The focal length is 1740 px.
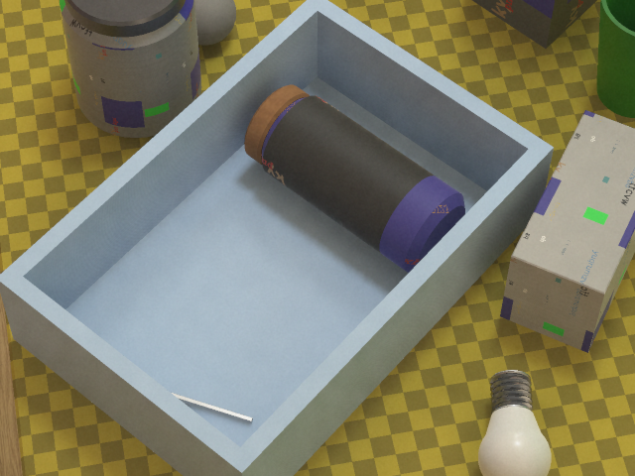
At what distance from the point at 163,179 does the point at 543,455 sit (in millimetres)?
305

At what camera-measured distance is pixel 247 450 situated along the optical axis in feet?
3.257

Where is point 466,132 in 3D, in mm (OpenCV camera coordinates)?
(99, -70, 1146)

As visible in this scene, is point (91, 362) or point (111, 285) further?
point (111, 285)

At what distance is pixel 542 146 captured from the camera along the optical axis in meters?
1.110

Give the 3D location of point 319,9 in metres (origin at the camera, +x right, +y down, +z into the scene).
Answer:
(0.002, -0.154, 1.171)

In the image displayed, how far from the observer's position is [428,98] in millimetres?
1150

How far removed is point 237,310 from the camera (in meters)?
1.126

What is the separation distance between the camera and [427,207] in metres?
1.097

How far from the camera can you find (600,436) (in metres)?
1.082

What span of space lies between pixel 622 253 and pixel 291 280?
218mm

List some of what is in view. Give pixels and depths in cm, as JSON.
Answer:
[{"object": "bulb", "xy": [513, 430], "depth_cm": 103.7}, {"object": "box", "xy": [576, 237], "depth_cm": 107.3}]

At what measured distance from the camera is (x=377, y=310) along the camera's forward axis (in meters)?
1.043

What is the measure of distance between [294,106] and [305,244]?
0.092m

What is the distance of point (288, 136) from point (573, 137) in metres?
0.185

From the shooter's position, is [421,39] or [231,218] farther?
[421,39]

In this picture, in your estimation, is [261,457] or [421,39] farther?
[421,39]

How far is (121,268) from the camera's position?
114.4 cm
